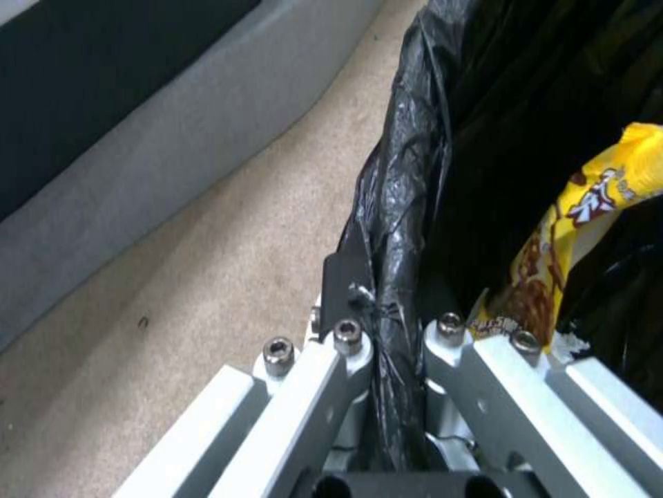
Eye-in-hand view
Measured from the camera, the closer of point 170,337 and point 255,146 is point 170,337.
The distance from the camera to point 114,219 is 0.534 meters.
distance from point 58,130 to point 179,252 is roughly 0.219 meters
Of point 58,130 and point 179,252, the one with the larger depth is point 179,252.
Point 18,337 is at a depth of 0.528 meters.
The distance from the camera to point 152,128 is 0.493 meters.
